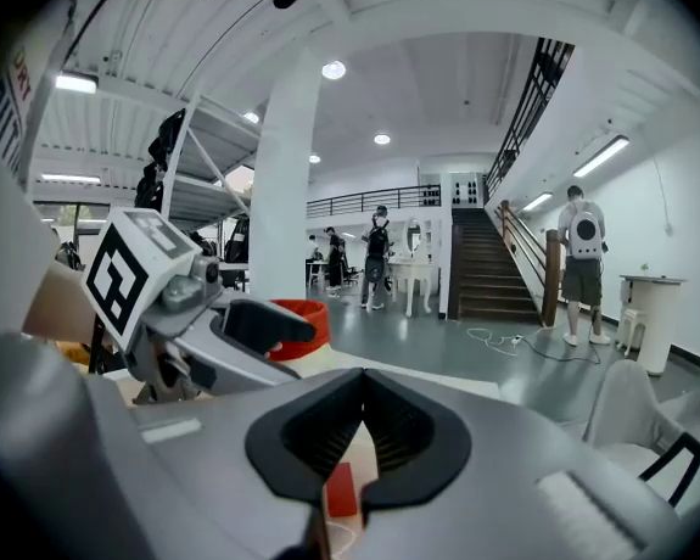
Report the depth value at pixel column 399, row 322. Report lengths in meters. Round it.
The depth is 2.4 m.
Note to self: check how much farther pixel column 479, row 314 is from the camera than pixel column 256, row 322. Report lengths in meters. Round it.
It's 2.0 m farther away.
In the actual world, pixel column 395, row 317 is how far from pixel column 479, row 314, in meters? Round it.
Just about 1.2 m.
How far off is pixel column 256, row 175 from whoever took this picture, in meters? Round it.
Around 0.9 m.
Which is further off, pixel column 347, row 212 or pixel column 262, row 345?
Farther: pixel column 347, row 212
